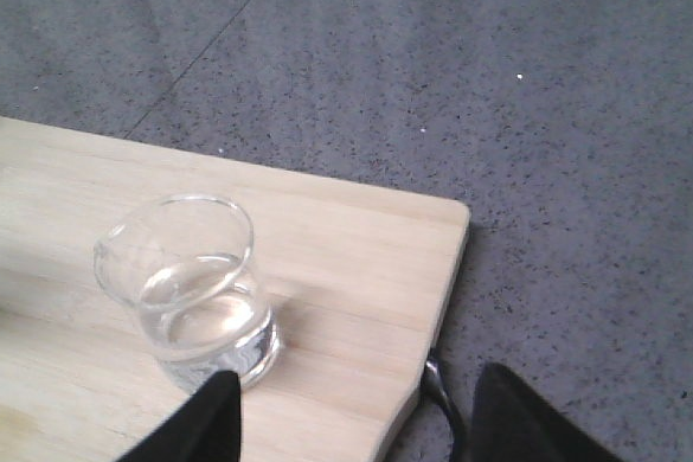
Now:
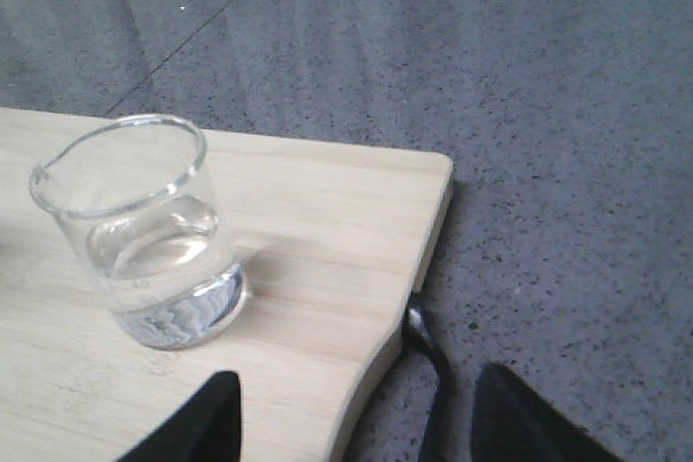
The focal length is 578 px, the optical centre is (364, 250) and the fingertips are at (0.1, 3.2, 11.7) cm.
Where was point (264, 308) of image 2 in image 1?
[295, 360]
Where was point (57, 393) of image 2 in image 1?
[111, 438]
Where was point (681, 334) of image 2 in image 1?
[673, 397]
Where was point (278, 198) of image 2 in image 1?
[306, 243]
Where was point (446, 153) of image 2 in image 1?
[462, 193]
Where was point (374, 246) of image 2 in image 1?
[396, 301]
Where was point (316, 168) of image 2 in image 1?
[341, 212]
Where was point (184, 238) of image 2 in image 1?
[227, 296]
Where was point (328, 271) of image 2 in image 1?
[353, 325]
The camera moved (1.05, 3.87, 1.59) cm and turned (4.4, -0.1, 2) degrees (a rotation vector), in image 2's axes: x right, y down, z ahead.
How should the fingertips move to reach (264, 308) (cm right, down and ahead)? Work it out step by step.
Match in image 1: (295, 360)
Lens distortion: small
Corrected for the turn = (295, 360) rotated by (-4.4, 0.1, -2) degrees = (300, 409)
Parallax in y = 409 - 308 = 101 px
Pixels from centre = 409 - 250 = 159 px
Depth = (focal length · move down - pixels from centre · move ahead) / parallax = (578 · 3.87 - 159 · 1.59) / 101 = (2236.86 - 252.81) / 101 = 1984.05 / 101 = 19.6 cm
Right of the camera = (x - centre x) · depth / focal length = (264 - 364) · 19.6 / 578 = -3.4 cm
Down from the camera = (y - centre y) · depth / focal length = (308 - 250) · 19.6 / 578 = 2.0 cm
Offset = (right, down, depth) - fingertips = (-3.4, 2.0, 19.6) - (0.1, 3.2, 11.7) = (-3.5, -1.2, 7.9) cm
If I closed now, would that point be between the fingertips? no
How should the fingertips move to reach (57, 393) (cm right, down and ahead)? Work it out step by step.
Match in image 1: (111, 438)
Lens distortion: small
Corrected for the turn = (111, 438) rotated by (-4.4, 0.1, -2) degrees = (113, 497)
Parallax in y = 497 - 393 = 104 px
Pixels from centre = 497 - 250 = 247 px
Depth = (focal length · move down - pixels from centre · move ahead) / parallax = (578 · 3.87 - 247 · 1.59) / 104 = (2236.86 - 392.73) / 104 = 1844.13 / 104 = 17.7 cm
Right of the camera ≈ -9.2 cm
Down from the camera ≈ 4.4 cm
Offset = (right, down, depth) - fingertips = (-9.2, 4.4, 17.7) - (0.1, 3.2, 11.7) = (-9.3, 1.2, 6.0) cm
If I closed now, would that point be between the fingertips? no
